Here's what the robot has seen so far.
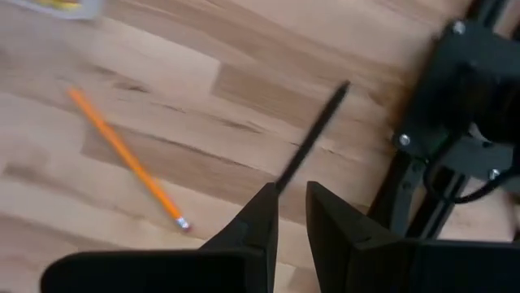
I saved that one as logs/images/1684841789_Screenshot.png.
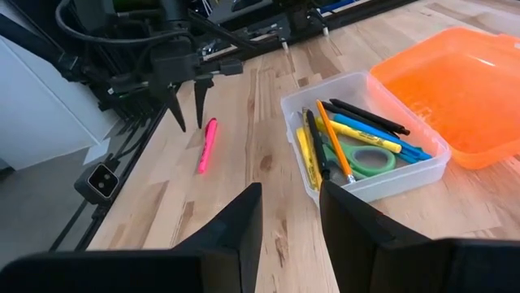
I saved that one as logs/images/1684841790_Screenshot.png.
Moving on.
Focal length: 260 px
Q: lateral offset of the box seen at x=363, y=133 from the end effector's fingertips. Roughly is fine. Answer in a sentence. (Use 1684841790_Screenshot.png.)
The left/right gap between the gripper fingers and the box seen at x=363, y=133 measures 104 mm right.
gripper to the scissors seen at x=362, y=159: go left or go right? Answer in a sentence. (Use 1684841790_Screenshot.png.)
Relative to my fingers, the scissors seen at x=362, y=159 are on my right.
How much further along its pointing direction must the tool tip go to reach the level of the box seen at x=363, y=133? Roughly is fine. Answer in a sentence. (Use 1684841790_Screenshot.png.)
Depth-wise, along the approach, the box seen at x=363, y=133 lies in front of the fingers by 197 mm.
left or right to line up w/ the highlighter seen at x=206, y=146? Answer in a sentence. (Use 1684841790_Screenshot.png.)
To grasp the highlighter seen at x=206, y=146, the jaws have to slide left.
